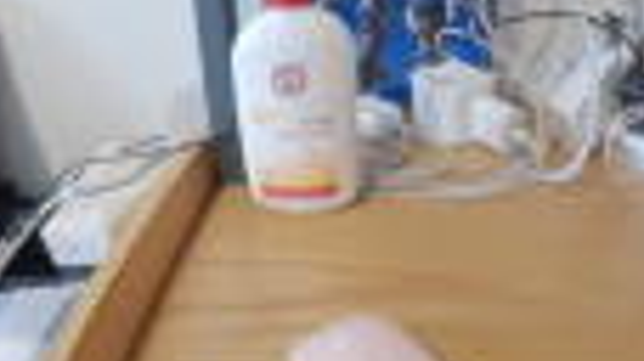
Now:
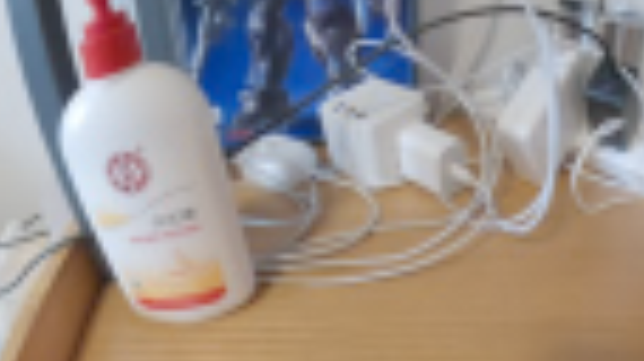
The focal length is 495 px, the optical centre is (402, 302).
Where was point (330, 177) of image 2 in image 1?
[414, 132]
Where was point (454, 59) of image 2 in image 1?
[519, 53]
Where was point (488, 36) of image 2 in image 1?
[547, 38]
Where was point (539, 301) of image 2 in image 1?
[575, 229]
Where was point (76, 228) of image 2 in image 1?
[208, 132]
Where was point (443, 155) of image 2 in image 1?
[507, 121]
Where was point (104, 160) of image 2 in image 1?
[272, 69]
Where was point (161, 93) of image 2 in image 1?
[325, 27]
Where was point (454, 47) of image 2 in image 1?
[520, 44]
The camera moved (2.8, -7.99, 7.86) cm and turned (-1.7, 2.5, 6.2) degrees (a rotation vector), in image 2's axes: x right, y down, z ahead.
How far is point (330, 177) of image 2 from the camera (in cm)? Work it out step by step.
In image 1: (414, 132)
Lens distortion: too large to triangulate
Depth ≈ 37.6 cm
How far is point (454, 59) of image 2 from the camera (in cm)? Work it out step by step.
In image 1: (519, 53)
Lens distortion: too large to triangulate
Depth ≈ 43.6 cm
